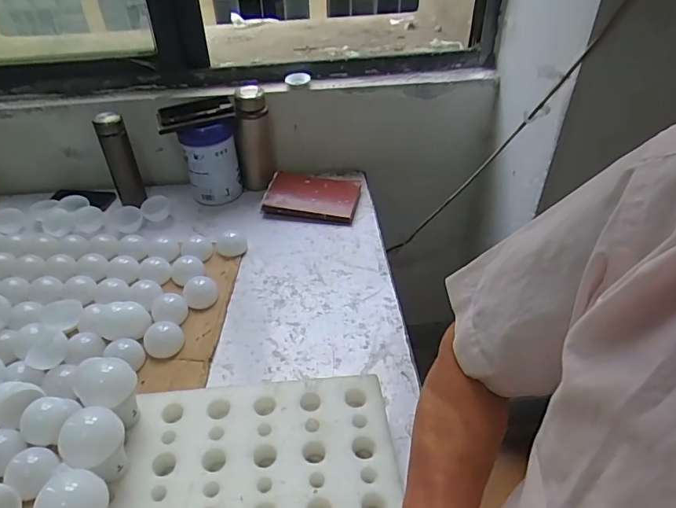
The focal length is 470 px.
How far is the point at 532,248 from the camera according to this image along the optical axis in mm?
355

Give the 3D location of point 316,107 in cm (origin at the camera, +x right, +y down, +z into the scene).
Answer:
(-5.2, -34.7, 111.2)

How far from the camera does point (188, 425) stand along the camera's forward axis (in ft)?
1.967

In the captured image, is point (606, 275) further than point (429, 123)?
No

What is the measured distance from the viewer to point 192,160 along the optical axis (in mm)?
1047

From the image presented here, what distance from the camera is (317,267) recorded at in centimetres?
95.4

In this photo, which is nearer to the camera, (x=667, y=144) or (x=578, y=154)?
(x=667, y=144)

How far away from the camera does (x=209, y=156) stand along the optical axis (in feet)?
3.379

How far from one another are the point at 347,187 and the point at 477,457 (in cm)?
81.9

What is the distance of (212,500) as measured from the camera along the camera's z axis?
0.529 meters

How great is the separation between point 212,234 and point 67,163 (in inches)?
18.68

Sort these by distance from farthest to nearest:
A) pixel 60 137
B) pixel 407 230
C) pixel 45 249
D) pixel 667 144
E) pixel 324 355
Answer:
pixel 407 230, pixel 60 137, pixel 45 249, pixel 324 355, pixel 667 144

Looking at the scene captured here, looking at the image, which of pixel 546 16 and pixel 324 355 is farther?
pixel 546 16

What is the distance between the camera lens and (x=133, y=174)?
40.96 inches

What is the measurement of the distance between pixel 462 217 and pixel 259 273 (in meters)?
0.698

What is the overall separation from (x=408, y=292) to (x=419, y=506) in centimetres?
115.9

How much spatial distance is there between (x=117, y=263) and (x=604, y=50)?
96.8 centimetres

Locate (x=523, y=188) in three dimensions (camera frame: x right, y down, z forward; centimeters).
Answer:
(39.3, -14.0, 103.3)

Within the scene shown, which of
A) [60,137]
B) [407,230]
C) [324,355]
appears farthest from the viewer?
[407,230]

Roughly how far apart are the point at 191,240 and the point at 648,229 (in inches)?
33.36

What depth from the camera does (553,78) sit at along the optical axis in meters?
0.879

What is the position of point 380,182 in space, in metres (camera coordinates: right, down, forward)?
(0.111, -0.191, 1.263)

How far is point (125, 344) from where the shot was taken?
0.759 meters
